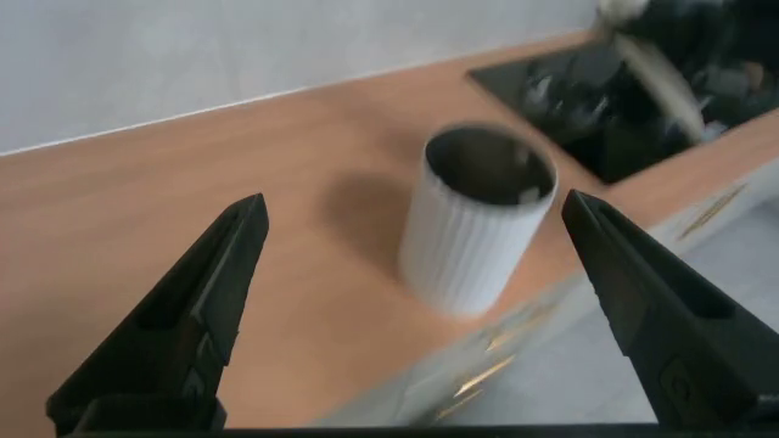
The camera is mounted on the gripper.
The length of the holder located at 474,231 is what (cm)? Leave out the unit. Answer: 22.8
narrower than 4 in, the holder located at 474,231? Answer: No.
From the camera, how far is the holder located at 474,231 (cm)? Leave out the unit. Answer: 38.2
